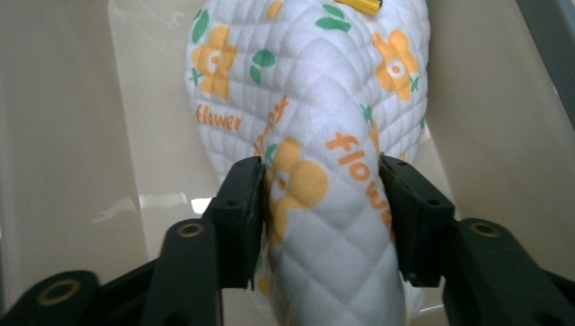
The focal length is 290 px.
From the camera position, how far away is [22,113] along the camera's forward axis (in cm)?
11.4

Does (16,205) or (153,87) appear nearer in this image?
(16,205)

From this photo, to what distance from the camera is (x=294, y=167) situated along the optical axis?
73mm

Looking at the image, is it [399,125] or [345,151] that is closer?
[345,151]

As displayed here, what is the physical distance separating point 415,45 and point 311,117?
0.200 ft

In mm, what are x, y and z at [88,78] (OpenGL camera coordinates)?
(-107, 46, -158)

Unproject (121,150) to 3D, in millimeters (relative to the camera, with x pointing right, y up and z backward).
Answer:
(-96, 7, -170)

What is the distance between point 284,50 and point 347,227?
0.052m

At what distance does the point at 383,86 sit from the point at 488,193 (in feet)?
0.285

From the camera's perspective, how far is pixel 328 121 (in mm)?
74

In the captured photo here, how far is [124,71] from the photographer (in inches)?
7.32

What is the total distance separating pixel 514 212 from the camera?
0.126 meters

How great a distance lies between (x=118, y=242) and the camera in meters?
0.150

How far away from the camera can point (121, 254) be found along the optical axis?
15.0 cm

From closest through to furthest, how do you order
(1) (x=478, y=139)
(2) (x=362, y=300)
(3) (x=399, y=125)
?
(2) (x=362, y=300) → (3) (x=399, y=125) → (1) (x=478, y=139)

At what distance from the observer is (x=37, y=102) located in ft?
0.399

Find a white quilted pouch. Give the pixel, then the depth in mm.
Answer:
[305, 102], 77 mm

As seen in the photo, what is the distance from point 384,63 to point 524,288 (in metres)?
0.072
